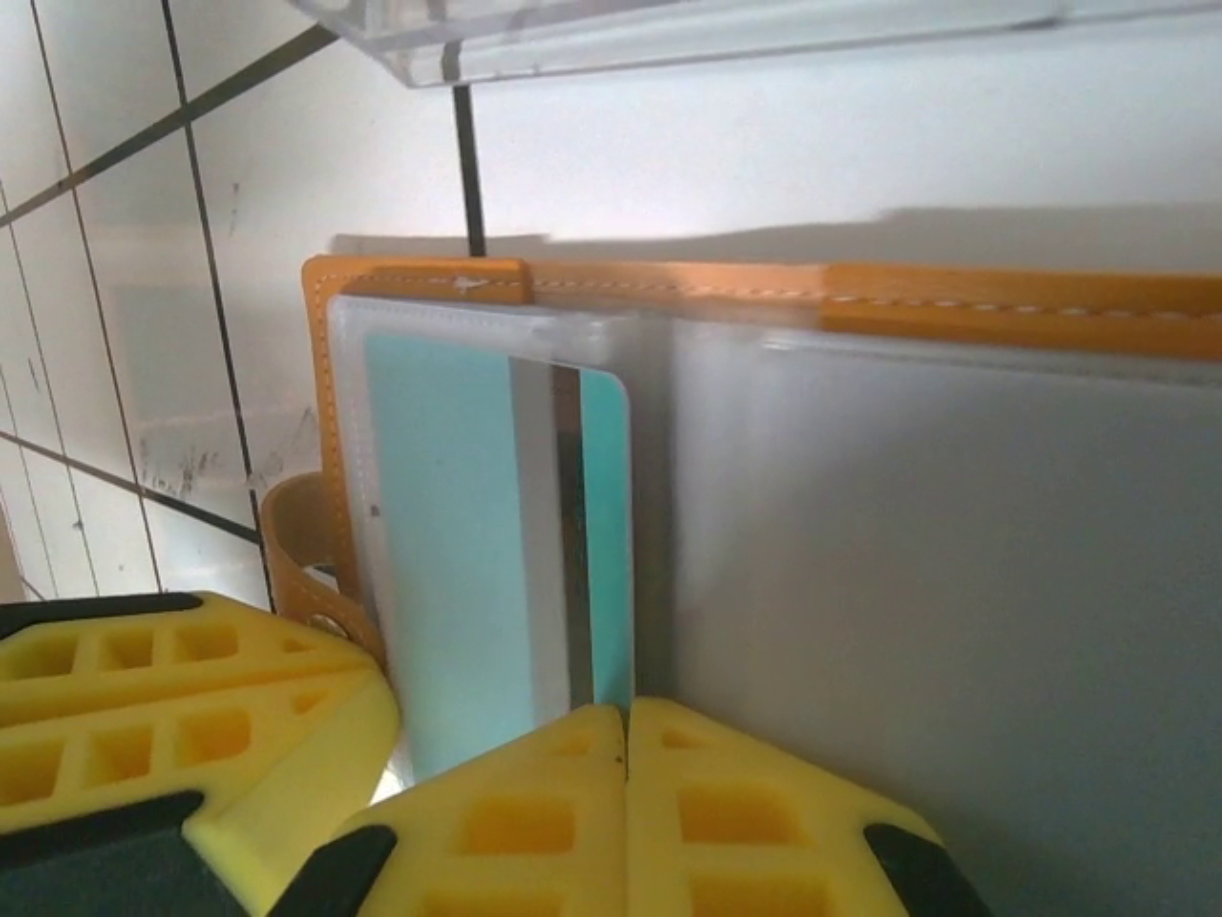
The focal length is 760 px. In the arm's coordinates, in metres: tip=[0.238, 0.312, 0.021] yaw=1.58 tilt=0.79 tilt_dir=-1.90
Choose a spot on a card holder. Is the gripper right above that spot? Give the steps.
Card holder: at (955, 287)
Going straight down, the gripper lands at: (681, 710)
Offset right in the picture: about 0.032 m
Offset up in the picture: about 0.054 m
Picture right, in the arm's axes = (cos(yaw), sin(yaw)) = (cos(1.58), sin(1.58)) = (-0.009, 1.000)
Picture up, in the arm's axes = (-sin(yaw), cos(yaw)) = (-1.000, -0.009)
Move = offset right * picture right + offset up * picture up = 0.032 * (-0.009, 1.000) + 0.054 * (-1.000, -0.009) = (-0.054, 0.032) m
Goal = tip + move = (0.238, 0.312) + (-0.054, 0.032) = (0.184, 0.344) m
Distance to move = sqrt((-0.054)^2 + 0.032^2) = 0.063 m
Lined up (within 0.02 m)? 0.063 >= 0.02, so no
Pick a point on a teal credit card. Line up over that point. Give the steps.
Teal credit card: at (440, 535)
Going straight down, the gripper lands at: (681, 710)
Offset right in the picture: about -0.034 m
Offset up in the picture: about 0.020 m
Picture right, in the arm's axes = (cos(yaw), sin(yaw)) = (cos(1.58), sin(1.58)) = (-0.009, 1.000)
Picture up, in the arm's axes = (-sin(yaw), cos(yaw)) = (-1.000, -0.009)
Move = offset right * picture right + offset up * picture up = -0.034 * (-0.009, 1.000) + 0.020 * (-1.000, -0.009) = (-0.020, -0.034) m
Goal = tip + move = (0.238, 0.312) + (-0.020, -0.034) = (0.218, 0.278) m
Distance to move = sqrt((-0.020)^2 + (-0.034)^2) = 0.039 m
Lined up to begin with (within 0.02 m)? 0.039 >= 0.02, so no
